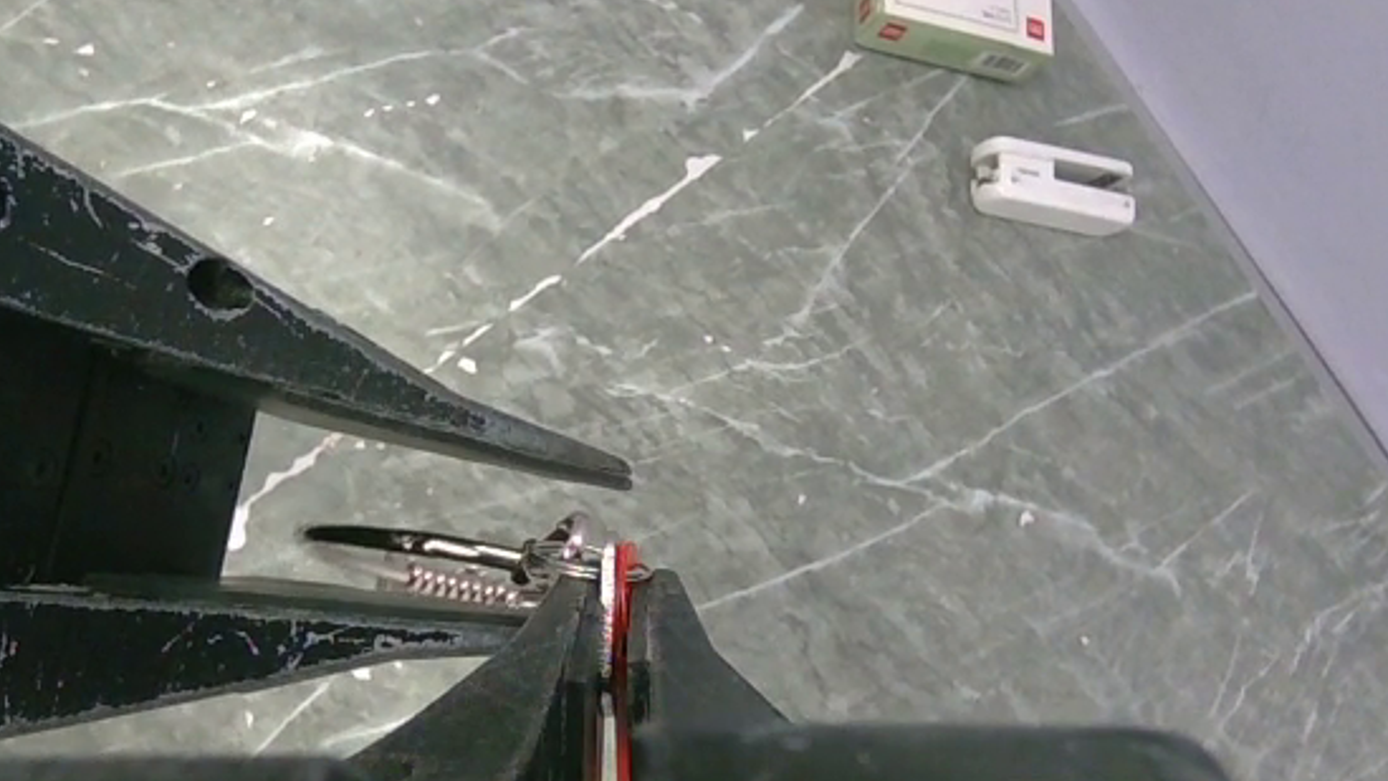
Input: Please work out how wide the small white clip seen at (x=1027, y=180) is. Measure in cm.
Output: My estimate is 4.3 cm.
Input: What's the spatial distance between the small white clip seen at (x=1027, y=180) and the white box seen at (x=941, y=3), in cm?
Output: approx 10.7 cm
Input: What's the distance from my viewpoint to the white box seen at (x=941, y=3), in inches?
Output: 21.2 in from the camera.
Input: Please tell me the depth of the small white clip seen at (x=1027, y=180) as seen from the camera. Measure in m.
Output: The small white clip seen at (x=1027, y=180) sits about 0.554 m away.
